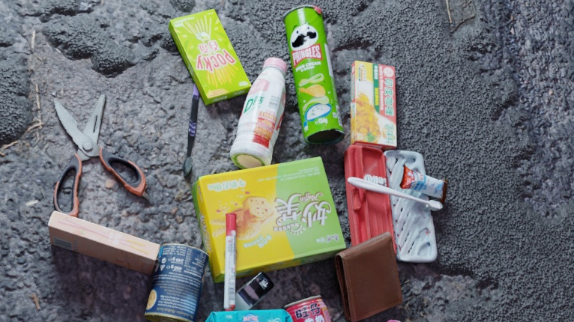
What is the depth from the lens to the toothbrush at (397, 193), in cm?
113.6
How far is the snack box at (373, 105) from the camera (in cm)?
120.8
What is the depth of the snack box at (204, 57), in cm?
115.8
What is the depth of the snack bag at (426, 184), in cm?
116.3
